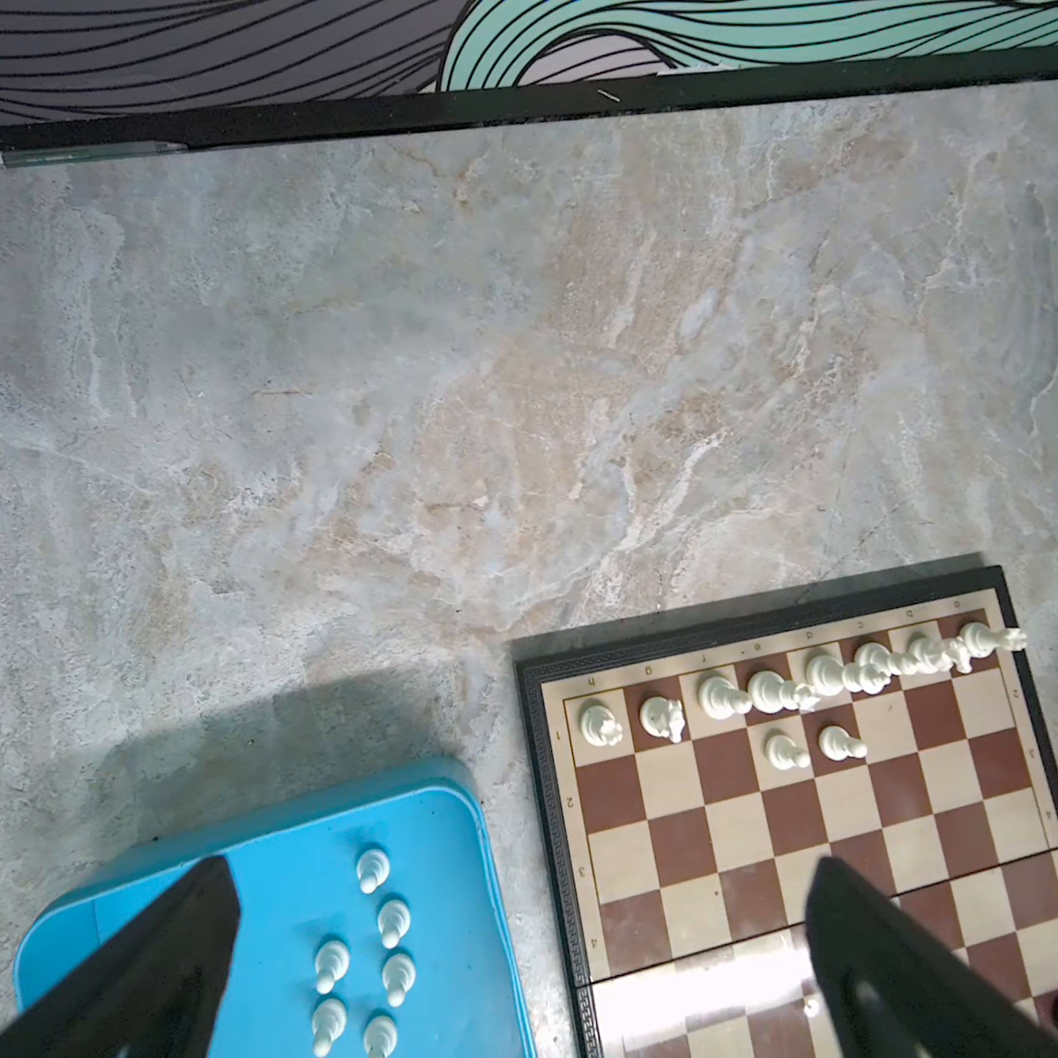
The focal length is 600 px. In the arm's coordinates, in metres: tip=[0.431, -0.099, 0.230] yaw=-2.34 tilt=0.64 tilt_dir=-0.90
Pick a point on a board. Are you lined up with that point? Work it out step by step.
Board: at (688, 835)
Where the gripper would land, going straight down: (473, 723)
Error right in the image ≈ 0.108 m
Error up in the image ≈ -0.051 m
Image right, in the arm's axes = (cos(yaw), sin(yaw)) = (cos(-2.34), sin(-2.34)) = (-0.696, -0.718)
Image up, in the arm's axes = (-sin(yaw), cos(yaw)) = (0.718, -0.696)
Move = error right × image right + error up × image up = 0.108 × (-0.696, -0.718) + (-0.051) × (0.718, -0.696) = (-0.112, -0.042) m
Target = tip + move = (0.431, -0.099) + (-0.112, -0.042) = (0.319, -0.141) m
Distance to move = √((-0.112)² + (-0.042)²) = 0.120 m
Lined up (within 0.02 m)? 0.120 ≥ 0.02, so no
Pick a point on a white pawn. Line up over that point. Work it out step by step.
White pawn: at (400, 967)
Where the gripper would land, going straight down: (473, 723)
Error right in the image ≈ -0.034 m
Error up in the image ≈ -0.104 m
Image right, in the arm's axes = (cos(yaw), sin(yaw)) = (cos(-2.34), sin(-2.34)) = (-0.696, -0.718)
Image up, in the arm's axes = (-sin(yaw), cos(yaw)) = (0.718, -0.696)
Move = error right × image right + error up × image up = -0.034 × (-0.696, -0.718) + (-0.104) × (0.718, -0.696) = (-0.051, 0.097) m
Target = tip + move = (0.431, -0.099) + (-0.051, 0.097) = (0.380, -0.002) m
Distance to move = √((-0.051)² + 0.097²) = 0.110 m
Lined up before the move (within 0.02 m)? 0.110 ≥ 0.02, so no
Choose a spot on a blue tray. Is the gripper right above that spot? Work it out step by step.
Blue tray: at (312, 897)
Where the gripper would land, going straight down: (473, 723)
Error right in the image ≈ -0.078 m
Error up in the image ≈ -0.075 m
Image right, in the arm's axes = (cos(yaw), sin(yaw)) = (cos(-2.34), sin(-2.34)) = (-0.696, -0.718)
Image up, in the arm's axes = (-sin(yaw), cos(yaw)) = (0.718, -0.696)
Move = error right × image right + error up × image up = -0.078 × (-0.696, -0.718) + (-0.075) × (0.718, -0.696) = (0.000, 0.108) m
Target = tip + move = (0.431, -0.099) + (0.000, 0.108) = (0.431, 0.009) m
Distance to move = √(0.000² + 0.108²) = 0.108 m
Lined up (within 0.02 m)? 0.108 ≥ 0.02, so no
